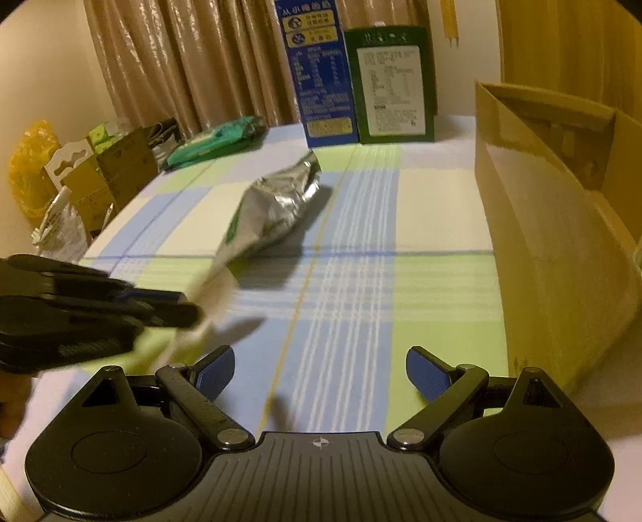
Looking through the camera, the open cardboard box at (554, 225) is about 10.2 centimeters away.
Looking through the camera, the blue carton at (316, 76) is about 39.0 centimeters away.
Looking through the camera, the point at (184, 67) is about 115.5 centimeters away.
